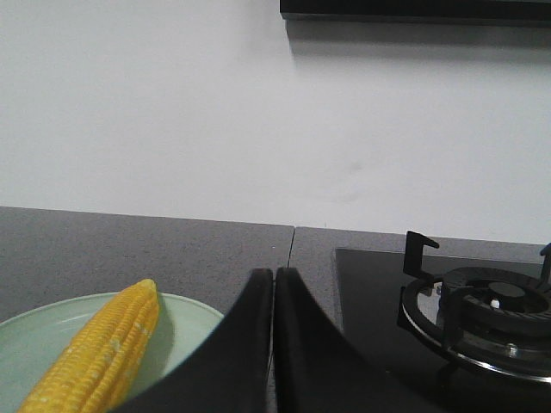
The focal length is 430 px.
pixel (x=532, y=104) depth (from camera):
59.7 cm.
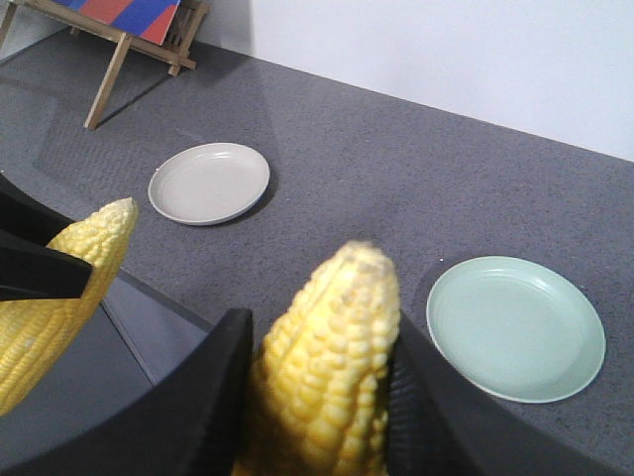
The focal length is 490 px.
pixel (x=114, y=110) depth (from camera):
99.8 cm.
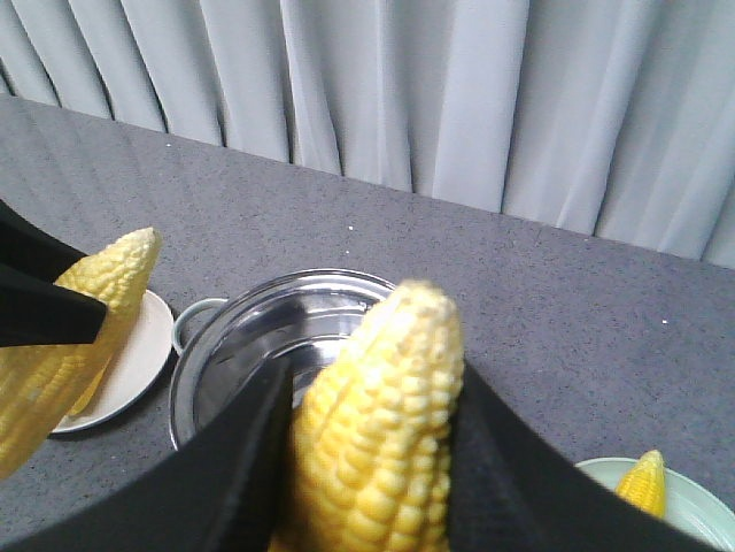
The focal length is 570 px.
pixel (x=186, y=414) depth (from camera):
44.7 cm.
